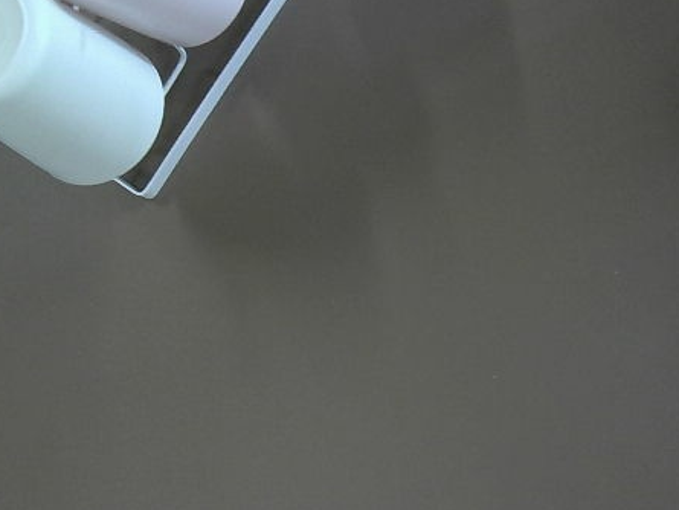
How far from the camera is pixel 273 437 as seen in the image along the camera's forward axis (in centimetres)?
41.3

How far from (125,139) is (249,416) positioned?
17.8 cm

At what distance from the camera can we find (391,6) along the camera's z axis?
41.8 cm

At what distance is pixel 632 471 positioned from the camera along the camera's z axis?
37.3 centimetres

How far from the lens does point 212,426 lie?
0.420m

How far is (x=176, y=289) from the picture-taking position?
431 millimetres

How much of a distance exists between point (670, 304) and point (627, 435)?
0.241 feet

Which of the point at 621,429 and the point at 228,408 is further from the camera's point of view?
the point at 228,408

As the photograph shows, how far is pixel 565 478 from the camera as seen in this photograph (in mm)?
379

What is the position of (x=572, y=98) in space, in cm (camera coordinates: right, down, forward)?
(13.0, -8.7, 39.4)

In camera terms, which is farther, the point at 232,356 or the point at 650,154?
the point at 232,356

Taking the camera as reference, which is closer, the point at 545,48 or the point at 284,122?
the point at 545,48

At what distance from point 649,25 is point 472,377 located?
0.711 ft

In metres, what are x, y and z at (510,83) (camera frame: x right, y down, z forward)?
(0.096, -0.097, 0.401)

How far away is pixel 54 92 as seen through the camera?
0.286 meters

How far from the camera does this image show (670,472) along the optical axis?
0.369 m

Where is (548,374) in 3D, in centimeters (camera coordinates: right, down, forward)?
(11.4, 6.5, 38.5)

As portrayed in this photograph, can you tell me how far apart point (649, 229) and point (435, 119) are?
0.431ft

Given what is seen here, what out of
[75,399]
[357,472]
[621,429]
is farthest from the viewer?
[75,399]

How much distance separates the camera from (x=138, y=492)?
16.80 inches

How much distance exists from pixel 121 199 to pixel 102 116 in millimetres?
139

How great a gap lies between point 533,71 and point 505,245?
0.099 m

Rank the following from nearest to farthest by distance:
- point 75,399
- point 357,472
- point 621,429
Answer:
point 621,429 < point 357,472 < point 75,399
